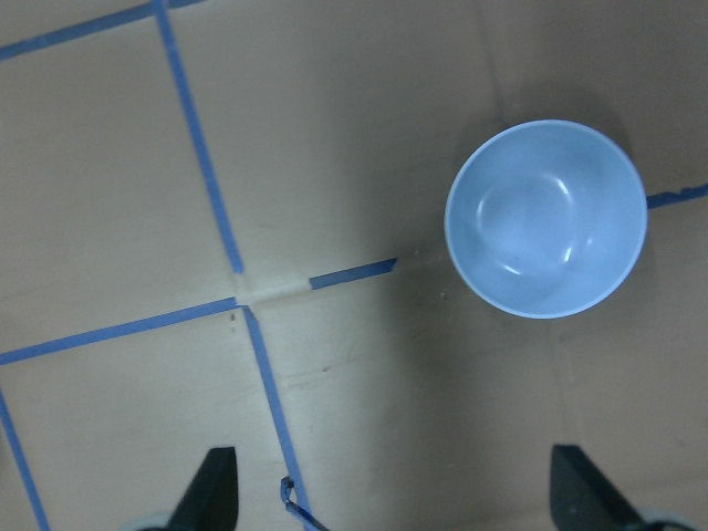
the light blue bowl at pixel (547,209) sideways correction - 13.5 centimetres right.
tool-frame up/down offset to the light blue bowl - 7.7 centimetres up.
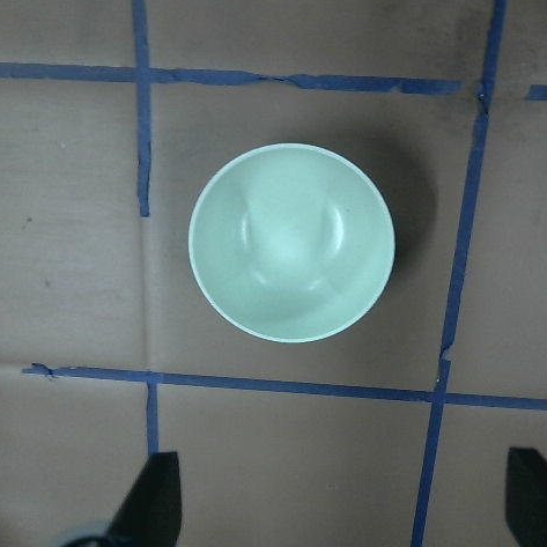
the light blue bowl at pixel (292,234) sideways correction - 2.0 centimetres left.
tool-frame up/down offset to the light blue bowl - 6.2 centimetres up.
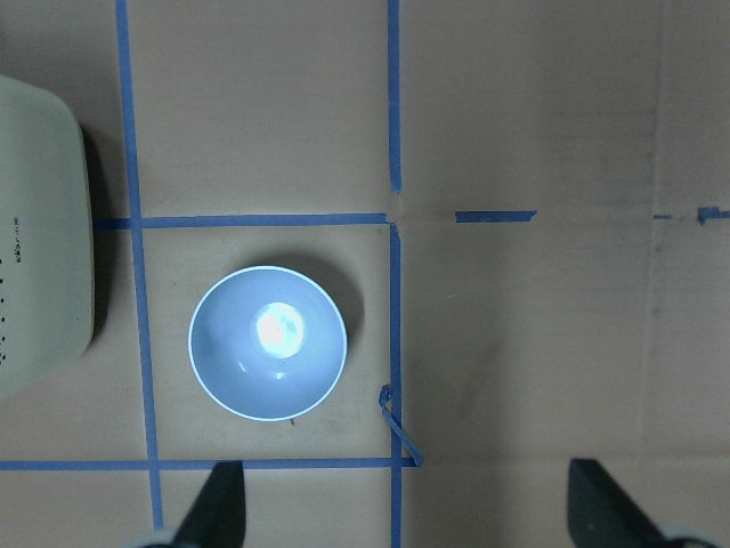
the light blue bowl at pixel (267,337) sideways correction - 10.8 centimetres left.
